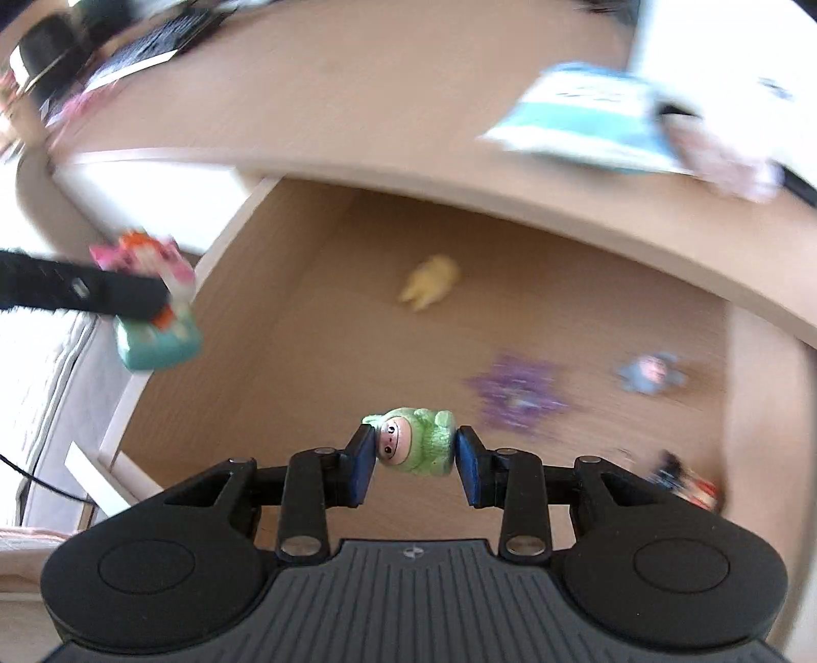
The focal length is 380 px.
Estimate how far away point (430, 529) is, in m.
0.239
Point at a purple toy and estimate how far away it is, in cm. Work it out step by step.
Location: (516, 390)
Edges: (502, 354), (535, 430)
Apparent size = sqrt((535 - 502)**2 + (430 - 354)**2) = 83 px
Real size ~ 6.1 cm
Distance from the camera = focal length * real size / apparent size = 380 * 6.1 / 83 = 27.9 cm
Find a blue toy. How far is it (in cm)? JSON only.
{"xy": [651, 375], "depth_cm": 25.2}
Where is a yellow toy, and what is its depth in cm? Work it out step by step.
Location: (432, 288)
Edges: (415, 269), (443, 297)
Apparent size = sqrt((443 - 415)**2 + (297 - 269)**2) = 40 px
Real size ~ 3.2 cm
Distance from the camera = focal length * real size / apparent size = 380 * 3.2 / 40 = 30.4 cm
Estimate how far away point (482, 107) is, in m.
0.242
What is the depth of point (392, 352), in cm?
28.6
